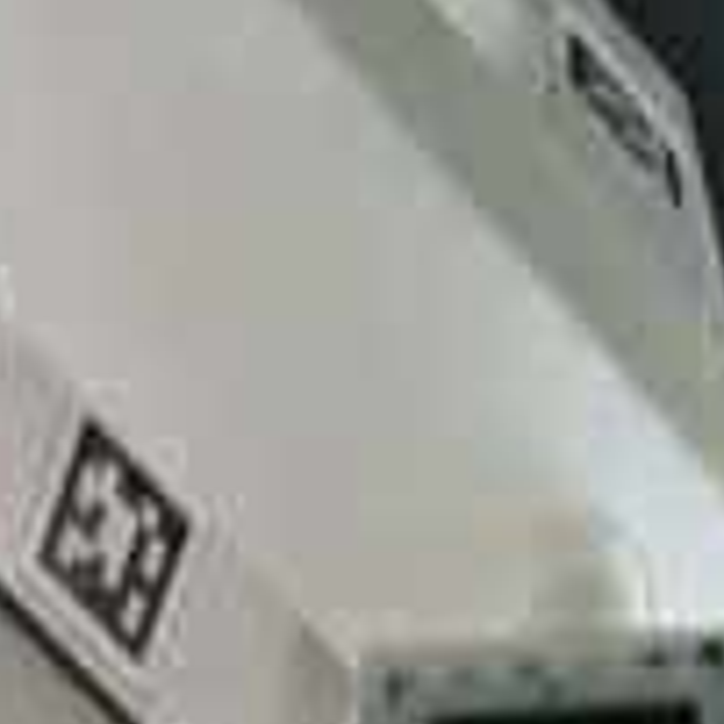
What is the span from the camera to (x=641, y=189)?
149 mm

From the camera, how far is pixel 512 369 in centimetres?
10.4

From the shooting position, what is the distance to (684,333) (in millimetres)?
122

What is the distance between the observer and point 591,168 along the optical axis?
139 millimetres

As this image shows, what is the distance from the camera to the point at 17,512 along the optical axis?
0.201 metres

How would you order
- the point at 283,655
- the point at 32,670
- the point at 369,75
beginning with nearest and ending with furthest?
the point at 369,75, the point at 32,670, the point at 283,655

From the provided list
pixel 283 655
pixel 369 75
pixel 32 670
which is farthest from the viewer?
pixel 283 655

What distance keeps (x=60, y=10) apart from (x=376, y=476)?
0.037 metres

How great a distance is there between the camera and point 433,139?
0.345 feet

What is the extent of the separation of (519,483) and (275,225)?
0.027m

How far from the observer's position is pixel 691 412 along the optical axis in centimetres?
11.0

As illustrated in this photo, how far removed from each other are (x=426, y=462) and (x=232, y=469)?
1.9 cm

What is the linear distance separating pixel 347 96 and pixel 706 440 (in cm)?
4.0

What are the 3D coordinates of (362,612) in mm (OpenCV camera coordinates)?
(0, 14, 112)

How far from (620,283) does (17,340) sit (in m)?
0.112

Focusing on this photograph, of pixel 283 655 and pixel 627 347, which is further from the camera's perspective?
pixel 283 655

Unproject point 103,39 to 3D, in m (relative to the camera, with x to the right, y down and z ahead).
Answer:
(-0.023, -0.016, 0.104)

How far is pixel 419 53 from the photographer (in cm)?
11.5

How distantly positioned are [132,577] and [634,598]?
114 millimetres

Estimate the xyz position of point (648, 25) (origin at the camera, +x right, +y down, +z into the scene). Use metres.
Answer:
(0.051, -0.034, 0.195)

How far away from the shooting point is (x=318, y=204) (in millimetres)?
104

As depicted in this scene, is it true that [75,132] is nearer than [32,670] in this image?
Yes

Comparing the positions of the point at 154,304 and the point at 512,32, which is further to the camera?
the point at 512,32
